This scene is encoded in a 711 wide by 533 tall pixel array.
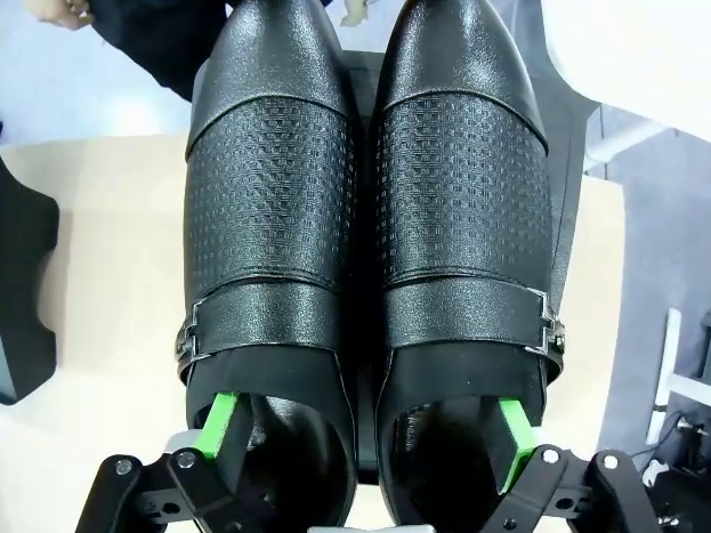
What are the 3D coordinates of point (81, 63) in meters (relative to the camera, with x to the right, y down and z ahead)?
(-1.036, -0.776, 1.183)

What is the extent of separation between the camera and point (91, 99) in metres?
1.17

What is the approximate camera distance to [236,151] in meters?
0.13

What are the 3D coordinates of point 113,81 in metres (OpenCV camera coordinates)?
(-0.848, -0.654, 1.172)

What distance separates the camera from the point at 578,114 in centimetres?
19.3

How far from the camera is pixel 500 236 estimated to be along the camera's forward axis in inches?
4.75

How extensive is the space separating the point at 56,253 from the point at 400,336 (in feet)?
1.15

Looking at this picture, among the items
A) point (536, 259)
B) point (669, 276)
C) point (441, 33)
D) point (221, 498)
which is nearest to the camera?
point (221, 498)

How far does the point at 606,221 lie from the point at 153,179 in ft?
1.26

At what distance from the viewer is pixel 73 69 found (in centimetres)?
118.3

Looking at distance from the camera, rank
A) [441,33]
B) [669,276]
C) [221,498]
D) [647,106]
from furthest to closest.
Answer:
[669,276] > [647,106] > [441,33] > [221,498]

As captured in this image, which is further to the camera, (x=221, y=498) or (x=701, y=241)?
(x=701, y=241)

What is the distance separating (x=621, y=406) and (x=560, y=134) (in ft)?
4.37

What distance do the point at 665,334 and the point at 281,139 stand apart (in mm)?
1494

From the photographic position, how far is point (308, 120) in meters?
0.14

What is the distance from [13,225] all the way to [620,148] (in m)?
0.88

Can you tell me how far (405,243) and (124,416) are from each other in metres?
0.31

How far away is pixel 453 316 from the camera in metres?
0.12

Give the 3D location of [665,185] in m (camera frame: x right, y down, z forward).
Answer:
(1.074, -0.285, 1.122)

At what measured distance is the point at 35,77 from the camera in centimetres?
120.1

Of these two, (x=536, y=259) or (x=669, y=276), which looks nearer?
(x=536, y=259)

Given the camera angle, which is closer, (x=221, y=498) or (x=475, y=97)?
(x=221, y=498)

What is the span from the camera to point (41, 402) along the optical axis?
0.31m
